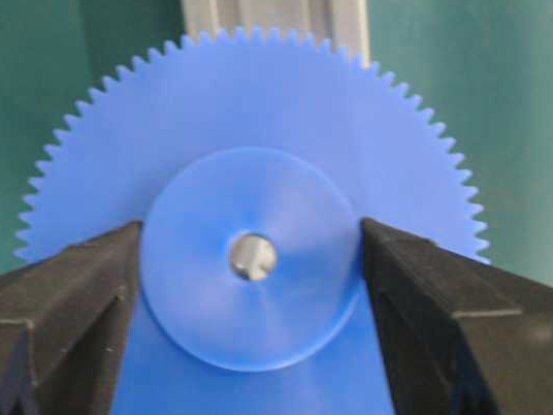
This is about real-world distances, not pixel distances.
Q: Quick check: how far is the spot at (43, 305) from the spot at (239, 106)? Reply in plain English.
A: The vector from the spot at (43, 305) to the spot at (239, 106) has a length of 72 millimetres.
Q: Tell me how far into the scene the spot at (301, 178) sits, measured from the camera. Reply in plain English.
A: The spot at (301, 178) has a depth from the camera of 153 millimetres.
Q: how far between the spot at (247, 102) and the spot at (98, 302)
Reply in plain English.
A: Between the spot at (247, 102) and the spot at (98, 302), the distance is 60 millimetres.
